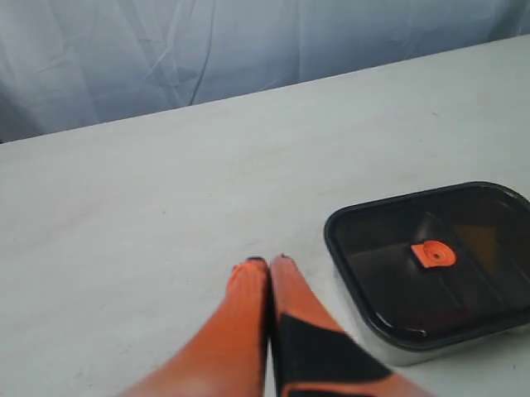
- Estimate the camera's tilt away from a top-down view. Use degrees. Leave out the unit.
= 46
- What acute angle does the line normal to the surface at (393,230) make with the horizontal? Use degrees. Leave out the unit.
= 10
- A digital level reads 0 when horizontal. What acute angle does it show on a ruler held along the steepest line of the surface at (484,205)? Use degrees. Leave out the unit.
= 53
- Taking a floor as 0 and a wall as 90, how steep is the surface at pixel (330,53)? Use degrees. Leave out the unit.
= 89
